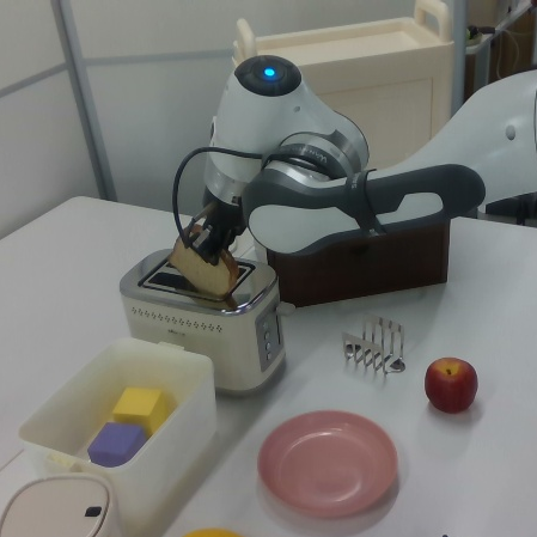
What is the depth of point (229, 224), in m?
0.94
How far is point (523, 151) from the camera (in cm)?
64.6
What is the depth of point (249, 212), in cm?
76.7
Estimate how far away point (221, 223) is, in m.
0.94
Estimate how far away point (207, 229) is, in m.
0.96
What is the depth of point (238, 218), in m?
0.93
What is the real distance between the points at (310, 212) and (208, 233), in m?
0.26
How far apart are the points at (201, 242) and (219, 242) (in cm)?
4.7
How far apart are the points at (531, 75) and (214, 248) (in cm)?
50.3
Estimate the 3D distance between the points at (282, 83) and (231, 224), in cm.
22.8
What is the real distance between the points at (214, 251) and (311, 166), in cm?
29.7
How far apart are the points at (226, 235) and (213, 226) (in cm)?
3.1
